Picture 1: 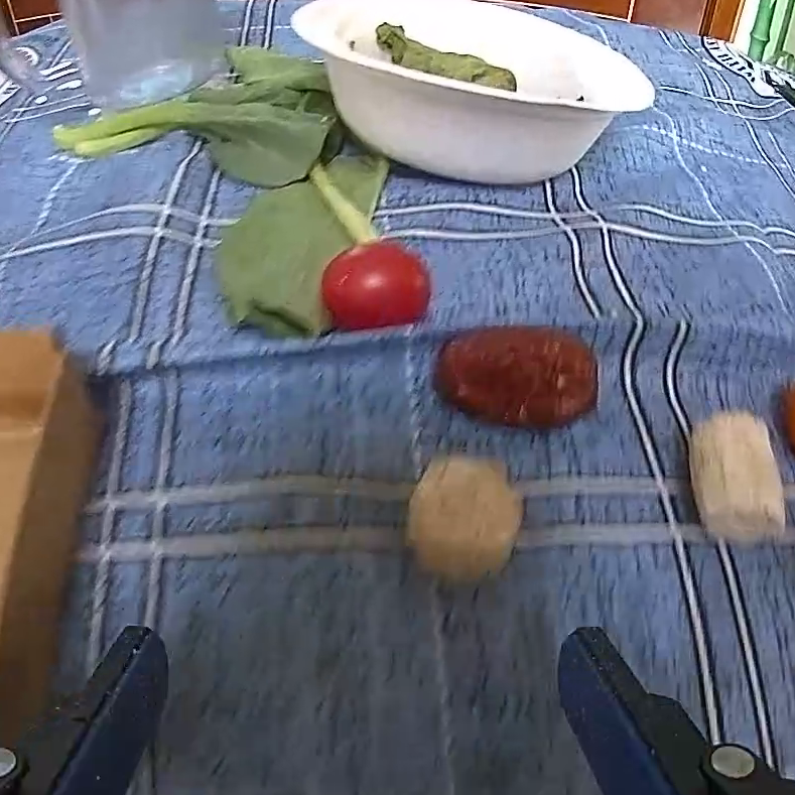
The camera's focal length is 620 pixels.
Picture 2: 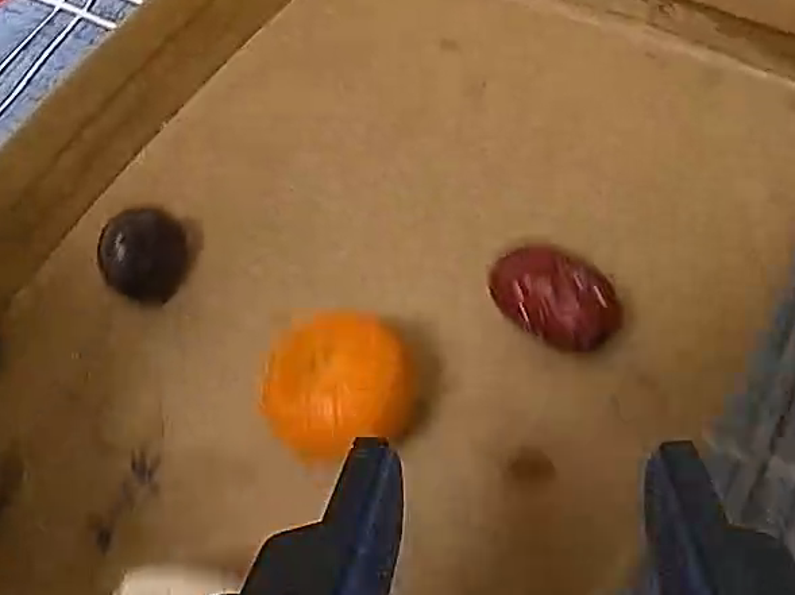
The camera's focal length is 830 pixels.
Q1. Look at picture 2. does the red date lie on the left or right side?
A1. Right.

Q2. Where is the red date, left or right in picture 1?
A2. Right.

